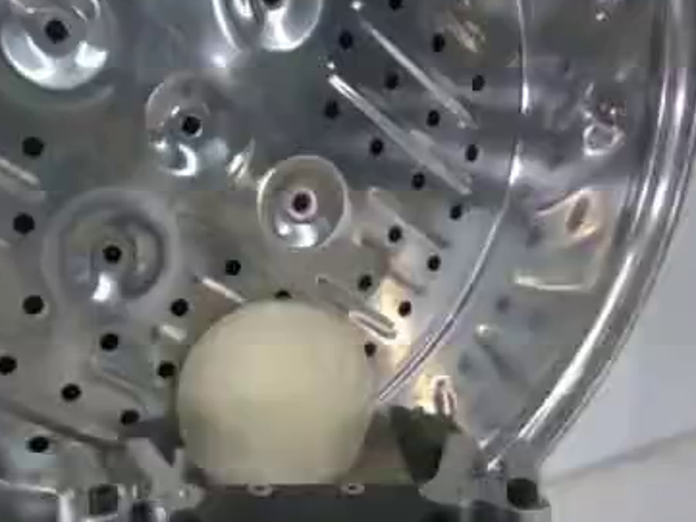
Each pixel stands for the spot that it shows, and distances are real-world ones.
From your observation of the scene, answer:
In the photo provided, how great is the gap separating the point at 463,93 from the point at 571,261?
77 mm

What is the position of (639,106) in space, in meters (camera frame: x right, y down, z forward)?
(0.094, -0.050, 0.221)

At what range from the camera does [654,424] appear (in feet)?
2.073

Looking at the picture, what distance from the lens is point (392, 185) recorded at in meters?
0.254

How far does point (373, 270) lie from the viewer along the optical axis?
0.849 feet

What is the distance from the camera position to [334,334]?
216 millimetres

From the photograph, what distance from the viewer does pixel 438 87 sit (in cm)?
25.3

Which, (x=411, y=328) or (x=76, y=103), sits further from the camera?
(x=411, y=328)

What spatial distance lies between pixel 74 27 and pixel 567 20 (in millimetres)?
173

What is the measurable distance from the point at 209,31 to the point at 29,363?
0.127 metres

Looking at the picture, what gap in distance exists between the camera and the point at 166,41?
19.8cm

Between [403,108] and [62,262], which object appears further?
[403,108]

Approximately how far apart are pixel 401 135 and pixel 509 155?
1.98 inches

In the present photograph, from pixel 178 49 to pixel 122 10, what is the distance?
0.021 meters

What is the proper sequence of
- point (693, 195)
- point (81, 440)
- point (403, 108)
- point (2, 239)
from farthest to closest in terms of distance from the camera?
point (693, 195), point (403, 108), point (81, 440), point (2, 239)

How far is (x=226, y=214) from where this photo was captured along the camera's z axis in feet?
0.731

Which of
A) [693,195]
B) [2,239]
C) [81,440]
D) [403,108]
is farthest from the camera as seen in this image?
[693,195]

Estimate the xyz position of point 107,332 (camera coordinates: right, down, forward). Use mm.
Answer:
(-85, 25, 213)

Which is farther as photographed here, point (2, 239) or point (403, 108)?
point (403, 108)

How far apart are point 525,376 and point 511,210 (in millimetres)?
70

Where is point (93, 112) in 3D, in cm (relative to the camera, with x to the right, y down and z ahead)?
(-8.1, -4.7, 19.3)

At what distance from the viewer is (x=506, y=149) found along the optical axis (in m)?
0.270

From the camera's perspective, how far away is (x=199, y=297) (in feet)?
0.739
